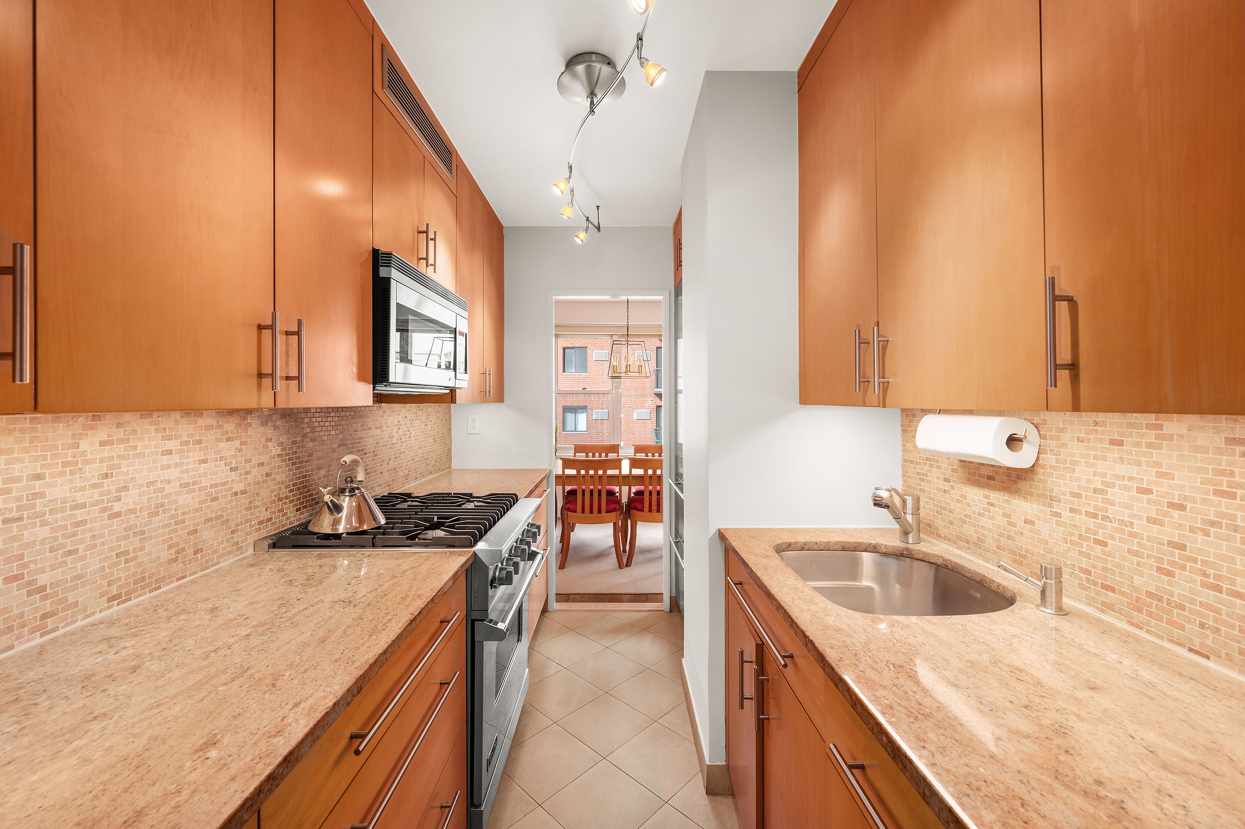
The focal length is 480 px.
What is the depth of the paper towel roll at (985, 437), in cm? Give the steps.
Endpoints: (917, 427), (1039, 446)
Actual span ≈ 30.3 cm
Apparent span = √((1039 − 917)² + (446 − 427)²) = 123 px
Distance = focal length × actual span ÷ apparent span = 480 × 30.3 ÷ 123 = 118.2 cm
